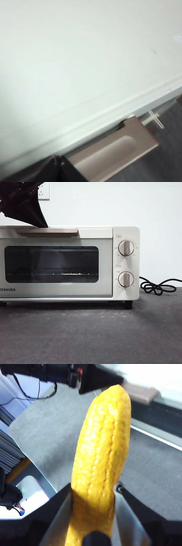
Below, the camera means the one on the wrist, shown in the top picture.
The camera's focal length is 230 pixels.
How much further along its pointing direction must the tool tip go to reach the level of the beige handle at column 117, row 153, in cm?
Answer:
~2.9 centimeters
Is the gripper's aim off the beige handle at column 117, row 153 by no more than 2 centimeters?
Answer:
No
